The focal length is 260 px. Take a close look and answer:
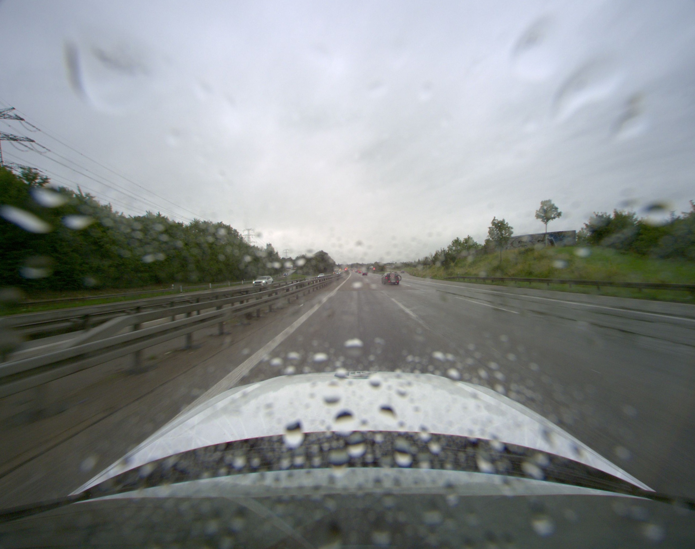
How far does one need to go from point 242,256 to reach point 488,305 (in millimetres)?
76015

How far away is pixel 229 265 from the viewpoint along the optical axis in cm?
7069

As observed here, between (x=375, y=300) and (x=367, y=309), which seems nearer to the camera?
(x=367, y=309)

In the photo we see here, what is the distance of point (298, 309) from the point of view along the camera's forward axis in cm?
1062

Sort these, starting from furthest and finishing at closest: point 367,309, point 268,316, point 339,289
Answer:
point 339,289 → point 367,309 → point 268,316

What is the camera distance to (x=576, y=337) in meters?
5.52

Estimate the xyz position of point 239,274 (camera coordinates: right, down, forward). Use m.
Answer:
(-33.96, 0.31, 77.84)

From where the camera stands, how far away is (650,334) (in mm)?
5531

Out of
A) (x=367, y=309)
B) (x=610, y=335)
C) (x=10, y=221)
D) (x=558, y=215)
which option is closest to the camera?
(x=610, y=335)

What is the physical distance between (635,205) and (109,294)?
55082 mm

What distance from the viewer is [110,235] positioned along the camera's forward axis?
99.7ft

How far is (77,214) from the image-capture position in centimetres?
2878

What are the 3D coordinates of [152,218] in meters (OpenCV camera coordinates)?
(-34.86, -9.34, 45.29)

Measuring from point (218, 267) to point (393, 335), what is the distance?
2593 inches

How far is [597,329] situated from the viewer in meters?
6.16

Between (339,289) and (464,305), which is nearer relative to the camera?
(464,305)

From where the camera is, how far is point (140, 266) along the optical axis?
3539cm

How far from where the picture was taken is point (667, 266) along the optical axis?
19008mm

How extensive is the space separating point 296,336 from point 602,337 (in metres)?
6.63

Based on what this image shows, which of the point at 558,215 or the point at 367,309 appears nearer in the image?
the point at 367,309

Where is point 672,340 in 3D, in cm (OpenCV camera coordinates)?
(648, 134, 526)

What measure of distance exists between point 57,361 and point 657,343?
30.8ft

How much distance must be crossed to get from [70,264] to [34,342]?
27.8m
